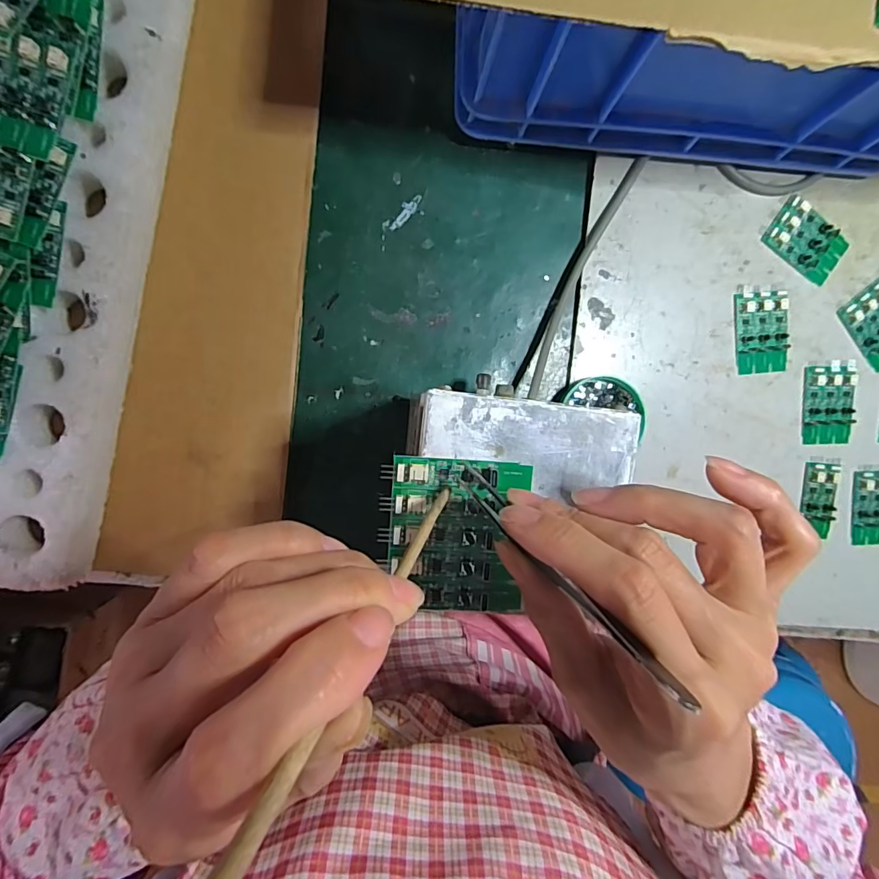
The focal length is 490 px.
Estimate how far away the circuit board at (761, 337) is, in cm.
38.3
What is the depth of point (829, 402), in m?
0.391
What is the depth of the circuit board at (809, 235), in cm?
38.0
